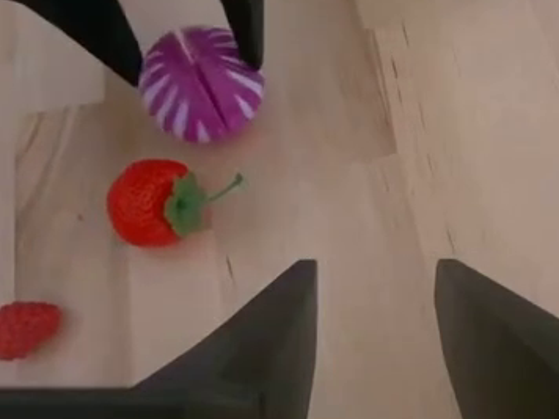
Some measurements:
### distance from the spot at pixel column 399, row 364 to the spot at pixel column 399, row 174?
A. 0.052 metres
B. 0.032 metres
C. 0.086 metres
C. 0.086 metres

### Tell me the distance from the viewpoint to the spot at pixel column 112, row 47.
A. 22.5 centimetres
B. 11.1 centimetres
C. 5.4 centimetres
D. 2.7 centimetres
A. 22.5 centimetres

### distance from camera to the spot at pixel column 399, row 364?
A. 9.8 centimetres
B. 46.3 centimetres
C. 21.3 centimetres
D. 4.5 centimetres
C. 21.3 centimetres

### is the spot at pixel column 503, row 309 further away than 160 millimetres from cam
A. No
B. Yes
A. No

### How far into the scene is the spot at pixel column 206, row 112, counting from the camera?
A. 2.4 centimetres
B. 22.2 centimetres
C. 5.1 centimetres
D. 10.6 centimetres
B. 22.2 centimetres

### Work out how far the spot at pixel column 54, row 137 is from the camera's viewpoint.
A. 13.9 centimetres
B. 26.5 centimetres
B. 26.5 centimetres

